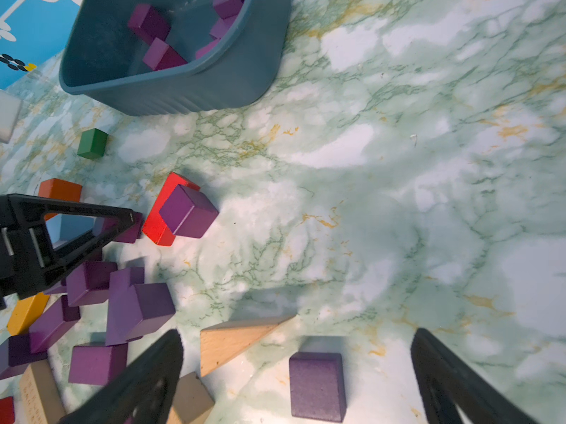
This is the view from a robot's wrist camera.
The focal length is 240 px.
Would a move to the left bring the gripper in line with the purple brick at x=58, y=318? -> yes
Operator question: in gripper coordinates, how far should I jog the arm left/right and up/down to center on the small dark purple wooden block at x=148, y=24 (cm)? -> 17 centimetres to the left and 14 centimetres up
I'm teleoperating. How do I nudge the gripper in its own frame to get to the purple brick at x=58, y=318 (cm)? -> 24 centimetres to the left, 12 centimetres down and 10 centimetres forward
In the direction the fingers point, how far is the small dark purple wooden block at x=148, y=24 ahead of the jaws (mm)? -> 275 millimetres
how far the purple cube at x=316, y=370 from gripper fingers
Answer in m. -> 0.06 metres
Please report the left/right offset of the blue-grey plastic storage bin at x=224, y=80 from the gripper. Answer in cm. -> 5 centimetres to the left
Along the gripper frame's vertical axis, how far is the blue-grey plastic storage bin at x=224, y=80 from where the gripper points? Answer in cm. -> 9 centimetres up
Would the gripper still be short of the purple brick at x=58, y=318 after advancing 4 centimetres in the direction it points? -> yes
